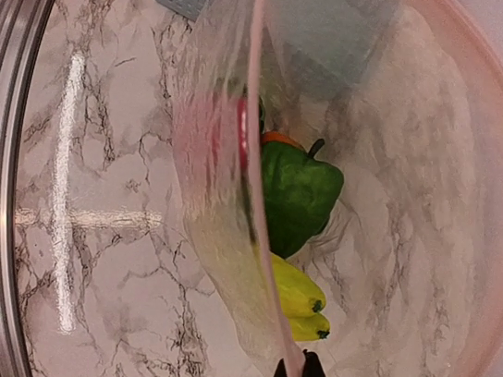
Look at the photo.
**Question:** In 'the green toy pepper at (x=302, y=186) is ___ the camera than the yellow banana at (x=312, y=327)', which phrase, closer to or farther from, would make the sentence right?
**Answer:** farther from

**Question:** If a robot cleared objects in order of distance from the camera, farthest first, would the green toy pepper at (x=302, y=186) be cleared before the yellow banana?
**Answer:** yes

**Question:** If you rotated this photo by 180 degrees, would the yellow banana be the lower of the two, compared with the green toy pepper at (x=302, y=186)?
**Answer:** no

**Question:** In OpenGL-style texture coordinates with v = 0 at the bottom of the image, which has the greater v, the yellow banana or the green toy pepper at (x=302, y=186)?
**Answer:** the green toy pepper

